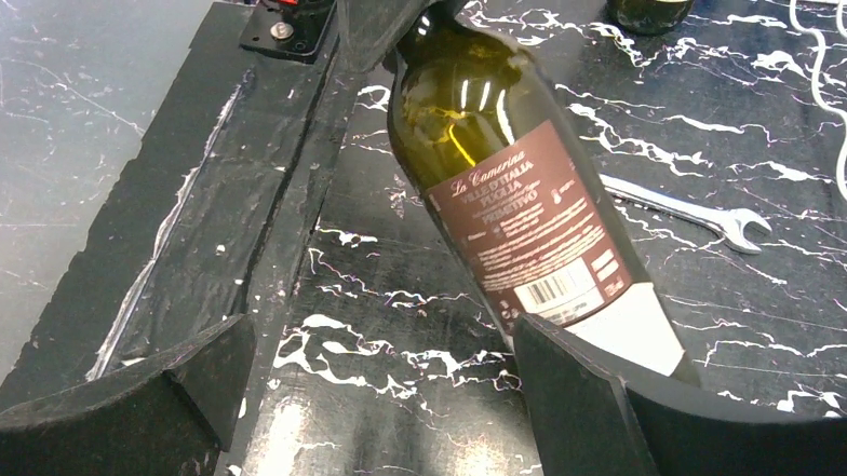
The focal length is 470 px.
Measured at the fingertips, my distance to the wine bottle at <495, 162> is 7.8 cm.
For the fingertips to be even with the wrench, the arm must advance 15.4 cm.
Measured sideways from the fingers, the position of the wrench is 24.8 cm right.
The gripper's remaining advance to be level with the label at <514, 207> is 5.3 cm.
